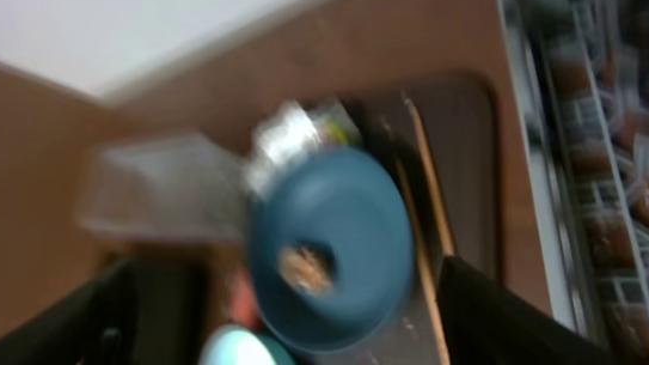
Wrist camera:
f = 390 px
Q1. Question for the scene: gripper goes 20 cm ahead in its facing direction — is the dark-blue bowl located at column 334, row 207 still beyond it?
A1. yes

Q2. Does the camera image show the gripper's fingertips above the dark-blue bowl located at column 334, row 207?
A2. no

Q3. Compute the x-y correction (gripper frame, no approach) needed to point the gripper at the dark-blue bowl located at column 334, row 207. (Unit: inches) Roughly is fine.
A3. 2 in to the right, then 7 in down

